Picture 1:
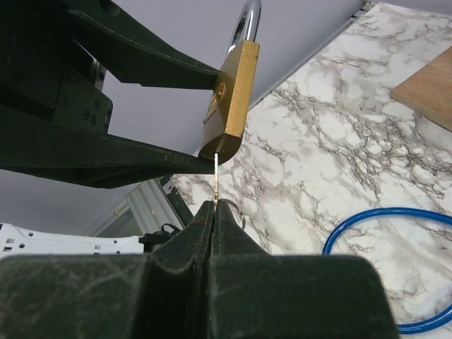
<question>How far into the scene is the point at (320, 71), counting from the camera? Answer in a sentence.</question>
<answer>Looking through the camera, the point at (320, 71) is about 674 mm away.</answer>
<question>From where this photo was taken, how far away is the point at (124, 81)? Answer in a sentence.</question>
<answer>In this image, the depth of the point at (124, 81) is roughly 185 mm.</answer>
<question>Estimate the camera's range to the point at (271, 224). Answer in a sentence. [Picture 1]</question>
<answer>Measured from the camera, the point at (271, 224) is 530 mm away.</answer>
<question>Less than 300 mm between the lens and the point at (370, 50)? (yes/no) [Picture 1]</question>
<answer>No.</answer>
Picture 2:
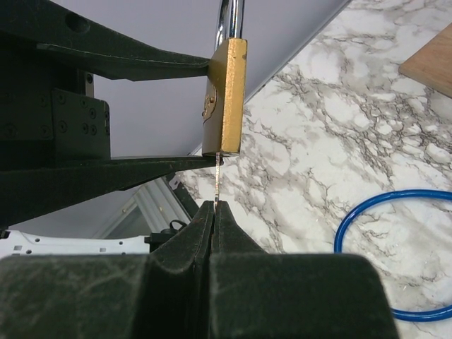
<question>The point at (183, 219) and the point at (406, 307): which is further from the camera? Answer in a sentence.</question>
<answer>Given the point at (183, 219) and the point at (406, 307), the farther one from the lens is the point at (183, 219).</answer>
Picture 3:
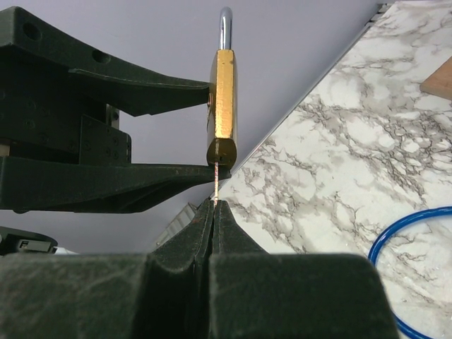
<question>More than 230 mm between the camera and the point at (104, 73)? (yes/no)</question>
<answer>No.</answer>
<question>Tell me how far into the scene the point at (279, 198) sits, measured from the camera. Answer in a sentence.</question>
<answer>From where the picture was taken, the point at (279, 198) is about 588 mm away.</answer>
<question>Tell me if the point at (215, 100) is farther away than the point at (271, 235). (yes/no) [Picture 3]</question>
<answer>No.</answer>
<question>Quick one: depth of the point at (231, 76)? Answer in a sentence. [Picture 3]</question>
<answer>The depth of the point at (231, 76) is 140 mm.</answer>
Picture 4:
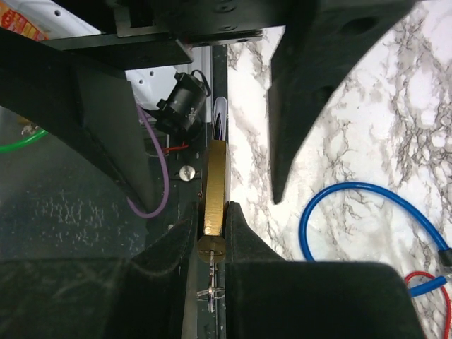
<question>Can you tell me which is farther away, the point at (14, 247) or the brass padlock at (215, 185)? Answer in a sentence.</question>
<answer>In terms of distance to the camera, between the point at (14, 247) and the brass padlock at (215, 185) the larger belongs to the point at (14, 247).</answer>
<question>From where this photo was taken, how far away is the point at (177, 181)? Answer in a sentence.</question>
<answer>The depth of the point at (177, 181) is 514 mm.</answer>
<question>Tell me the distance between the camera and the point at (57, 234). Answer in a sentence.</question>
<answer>The picture puts the point at (57, 234) at a depth of 523 mm.</answer>
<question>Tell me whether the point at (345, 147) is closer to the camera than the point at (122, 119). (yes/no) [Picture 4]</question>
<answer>No.</answer>
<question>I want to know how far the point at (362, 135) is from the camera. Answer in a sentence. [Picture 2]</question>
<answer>The z-distance from the camera to the point at (362, 135) is 508 mm.</answer>
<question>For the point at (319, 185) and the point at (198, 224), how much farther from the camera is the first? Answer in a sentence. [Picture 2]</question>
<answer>Subtracting the depth of the point at (198, 224) from that of the point at (319, 185) gives 397 mm.</answer>
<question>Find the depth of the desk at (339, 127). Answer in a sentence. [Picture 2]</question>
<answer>The distance between the lens and the desk at (339, 127) is 538 mm.</answer>
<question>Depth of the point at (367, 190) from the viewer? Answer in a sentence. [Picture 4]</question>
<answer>Along the camera's viewing axis, the point at (367, 190) is 461 mm out.</answer>
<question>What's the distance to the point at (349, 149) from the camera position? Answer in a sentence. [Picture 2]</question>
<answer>The camera is separated from the point at (349, 149) by 508 mm.</answer>
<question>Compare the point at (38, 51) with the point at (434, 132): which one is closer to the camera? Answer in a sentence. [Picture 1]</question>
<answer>Comparing the point at (38, 51) and the point at (434, 132), the smaller distance from the camera belongs to the point at (38, 51).</answer>
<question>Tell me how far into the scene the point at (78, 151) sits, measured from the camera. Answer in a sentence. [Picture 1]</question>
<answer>Relative to the camera, the point at (78, 151) sits at a depth of 121 mm.</answer>
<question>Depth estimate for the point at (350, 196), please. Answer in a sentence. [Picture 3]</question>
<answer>In camera coordinates, the point at (350, 196) has a depth of 497 mm.</answer>
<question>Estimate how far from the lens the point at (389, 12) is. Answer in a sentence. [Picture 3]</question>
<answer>The z-distance from the camera to the point at (389, 12) is 687 mm.</answer>
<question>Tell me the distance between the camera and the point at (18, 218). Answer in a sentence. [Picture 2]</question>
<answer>The point at (18, 218) has a depth from the camera of 107 mm.</answer>
